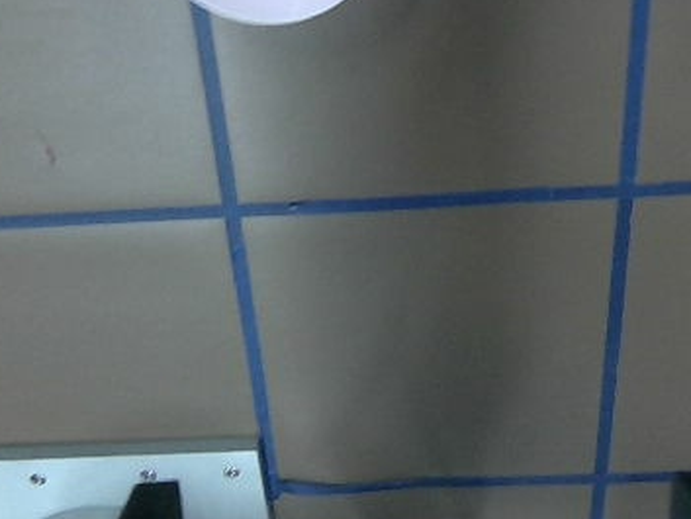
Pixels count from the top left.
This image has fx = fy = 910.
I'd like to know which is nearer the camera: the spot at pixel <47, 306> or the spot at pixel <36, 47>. The spot at pixel <36, 47>.
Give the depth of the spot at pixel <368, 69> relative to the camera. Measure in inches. 19.7 inches.
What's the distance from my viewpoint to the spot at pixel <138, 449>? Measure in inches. 26.0 inches.
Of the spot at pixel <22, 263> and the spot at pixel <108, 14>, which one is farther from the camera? The spot at pixel <22, 263>.
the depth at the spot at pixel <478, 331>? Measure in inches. 23.7 inches.
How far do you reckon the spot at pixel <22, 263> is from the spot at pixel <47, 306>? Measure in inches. 1.4 inches.
